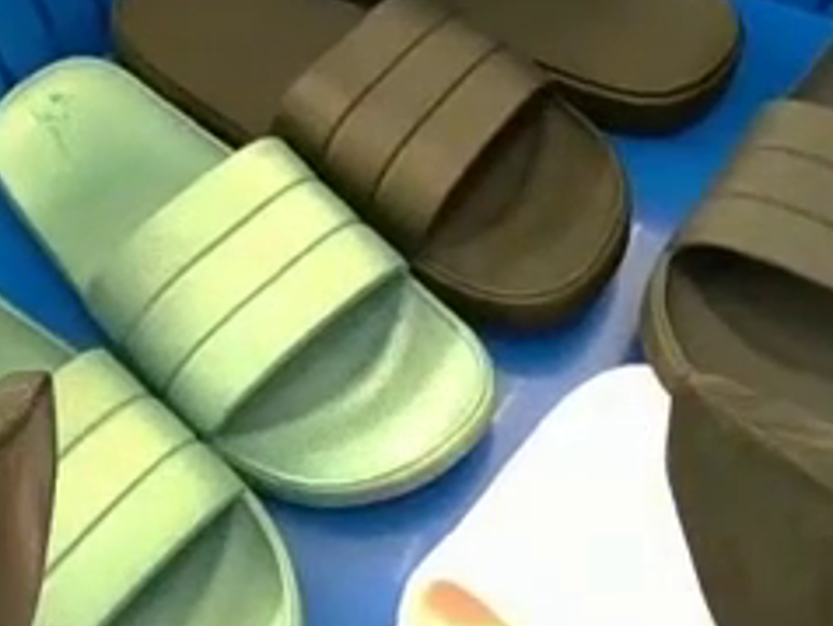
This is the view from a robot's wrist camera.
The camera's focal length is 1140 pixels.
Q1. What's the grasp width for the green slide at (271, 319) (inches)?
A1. 3.7 in

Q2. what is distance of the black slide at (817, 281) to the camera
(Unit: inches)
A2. 14.3 in

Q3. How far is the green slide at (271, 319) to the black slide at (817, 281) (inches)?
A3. 7.1 in

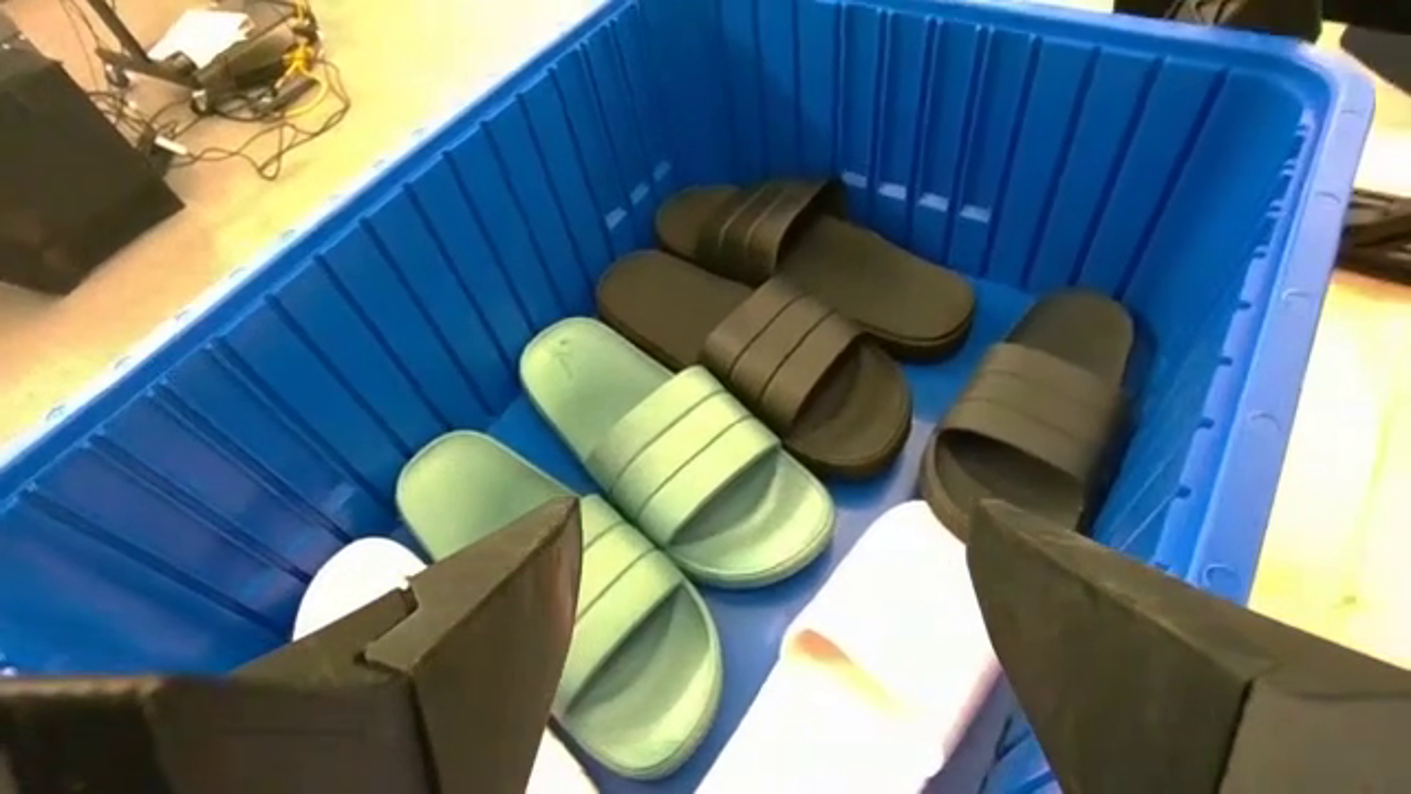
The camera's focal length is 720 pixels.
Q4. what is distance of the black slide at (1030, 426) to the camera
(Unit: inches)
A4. 15.6 in

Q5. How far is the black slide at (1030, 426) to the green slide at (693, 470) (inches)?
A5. 7.5 in

